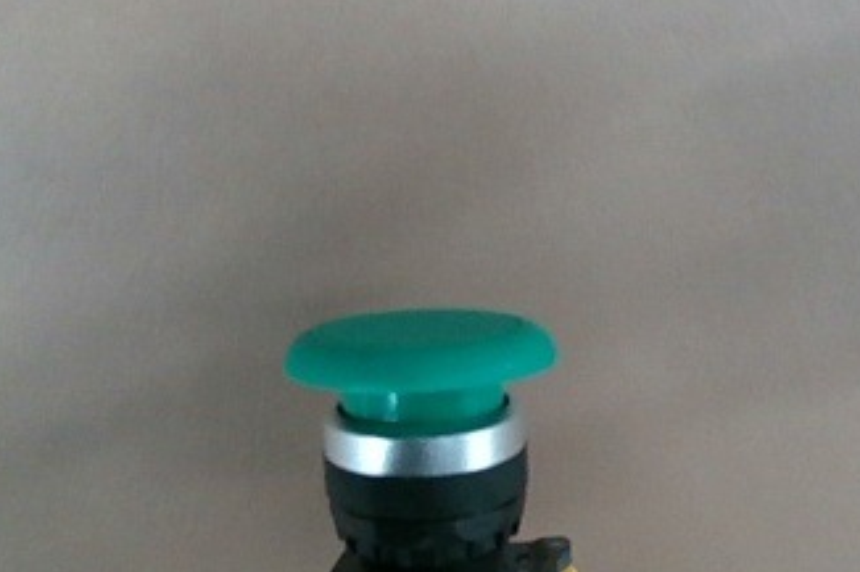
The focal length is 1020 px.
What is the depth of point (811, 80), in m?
0.23
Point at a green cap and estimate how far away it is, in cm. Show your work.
Position in the image: (426, 372)
Endpoints: (288, 371), (539, 371)
Size in the image = 539 - 288 = 251 px
Real size ≈ 3.6 cm
Distance from the camera = focal length × real size / size in the image = 1020 × 3.6 / 251 = 14.6 cm
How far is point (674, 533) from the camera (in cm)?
26.9
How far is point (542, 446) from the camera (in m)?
0.26
